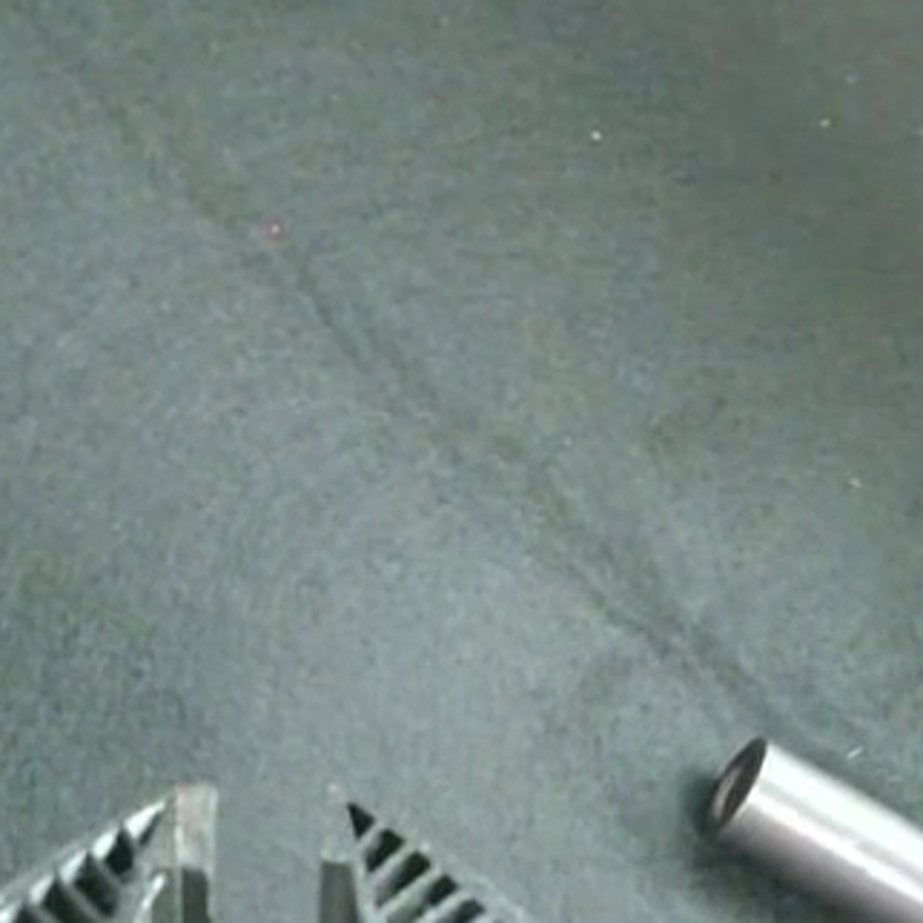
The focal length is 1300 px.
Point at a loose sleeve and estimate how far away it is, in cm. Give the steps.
Position in the image: (829, 835)
Edge pixels: (802, 893), (861, 795)
Span in pixels = √((861 - 802)² + (893 - 795)²) = 114 px
True span ≈ 1.7 cm
Distance = focal length × true span / span in pixels = 1300 × 1.7 / 114 = 19.4 cm
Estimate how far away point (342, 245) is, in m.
0.243
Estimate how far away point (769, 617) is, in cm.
22.4
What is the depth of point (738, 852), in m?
0.200
